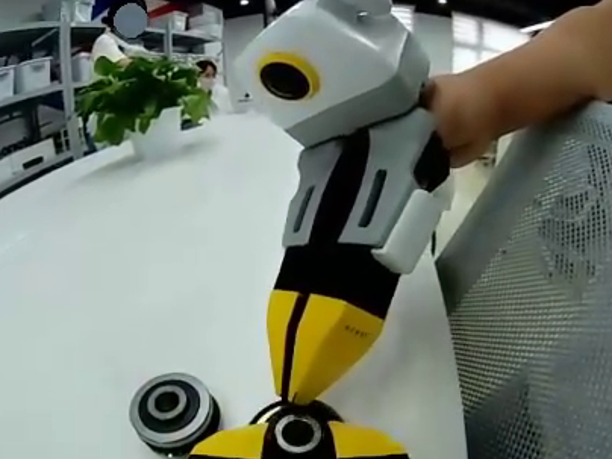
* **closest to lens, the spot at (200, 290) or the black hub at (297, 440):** black hub at (297, 440)
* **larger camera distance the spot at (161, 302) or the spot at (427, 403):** spot at (161, 302)
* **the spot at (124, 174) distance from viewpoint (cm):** 63.1
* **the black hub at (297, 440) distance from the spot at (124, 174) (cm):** 69.0
